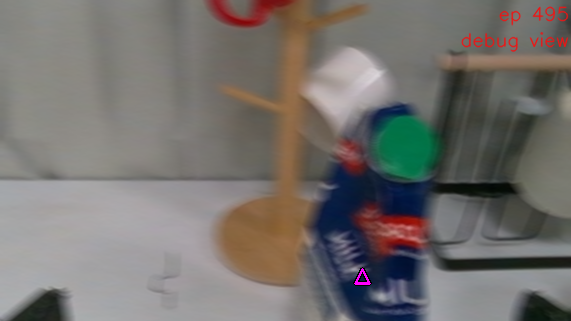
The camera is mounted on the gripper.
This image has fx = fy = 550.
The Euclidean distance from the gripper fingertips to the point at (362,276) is 8.4 inches.
